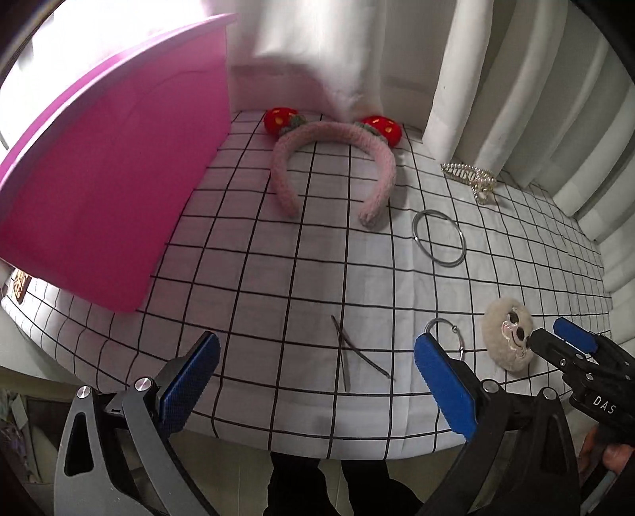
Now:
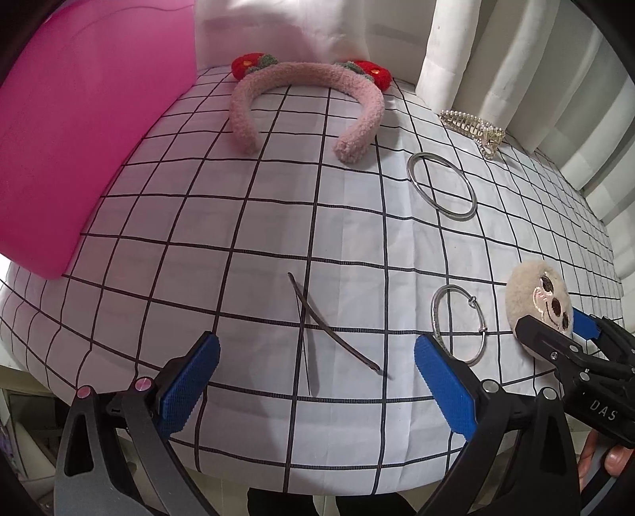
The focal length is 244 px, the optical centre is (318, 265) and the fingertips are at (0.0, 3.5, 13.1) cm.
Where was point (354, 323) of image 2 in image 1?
[372, 346]
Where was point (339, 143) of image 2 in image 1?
[362, 214]
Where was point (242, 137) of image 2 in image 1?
[288, 207]
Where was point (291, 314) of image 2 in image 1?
[332, 341]
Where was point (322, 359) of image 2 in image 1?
[352, 369]
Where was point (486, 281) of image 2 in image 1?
[467, 313]
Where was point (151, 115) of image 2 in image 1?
[199, 169]
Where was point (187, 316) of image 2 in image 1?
[260, 344]
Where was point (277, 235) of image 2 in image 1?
[320, 287]
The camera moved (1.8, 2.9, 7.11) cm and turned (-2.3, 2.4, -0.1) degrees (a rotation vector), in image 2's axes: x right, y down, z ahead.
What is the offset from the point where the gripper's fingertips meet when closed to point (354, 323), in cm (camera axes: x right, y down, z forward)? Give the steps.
Same point in image 1: (372, 346)
Lens distortion: too large to triangulate
Depth ≈ 13.0 cm
Right of the camera = (x − centre x) × depth ÷ focal length = (354 − 318) × 13.0 ÷ 244 = 1.9 cm
Down from the camera = (y − centre y) × depth ÷ focal length = (323 − 265) × 13.0 ÷ 244 = 3.1 cm
Offset = (right, down, depth) − fingertips = (1.9, 3.1, 13.0) − (0.0, 3.5, 13.1) = (1.9, -0.4, -0.1) cm
Would the fingertips close on that exact spot? yes
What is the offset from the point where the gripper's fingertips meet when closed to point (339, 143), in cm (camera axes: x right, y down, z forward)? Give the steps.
Same point in image 1: (362, 214)
Lens distortion: too large to triangulate
Depth ≈ 16.3 cm
Right of the camera ≈ 1.5 cm
Down from the camera ≈ -8.9 cm
Offset = (right, down, depth) − fingertips = (1.5, -8.9, 16.3) − (0.0, 3.5, 13.1) = (1.5, -12.4, 3.2) cm
Would the fingertips close on that exact spot? no
